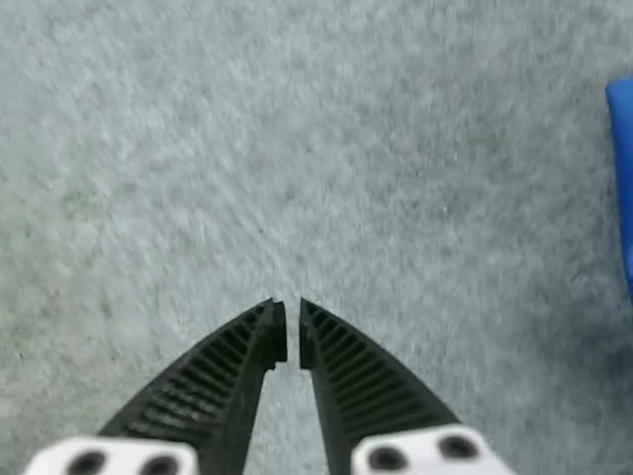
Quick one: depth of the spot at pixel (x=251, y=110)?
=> I'd estimate 0.242 m.
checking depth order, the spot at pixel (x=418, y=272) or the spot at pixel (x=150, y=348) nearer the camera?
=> Closer: the spot at pixel (x=418, y=272)
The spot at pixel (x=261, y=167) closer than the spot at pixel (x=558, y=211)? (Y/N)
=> N
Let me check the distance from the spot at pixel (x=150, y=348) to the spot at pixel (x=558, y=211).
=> ~0.222 m
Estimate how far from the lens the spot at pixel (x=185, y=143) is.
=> Around 0.251 m.
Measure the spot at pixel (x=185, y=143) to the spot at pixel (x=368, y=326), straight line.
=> ~0.140 m
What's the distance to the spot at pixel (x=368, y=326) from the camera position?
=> Approximately 0.221 m.
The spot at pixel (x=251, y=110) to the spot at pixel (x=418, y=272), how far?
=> roughly 0.122 m
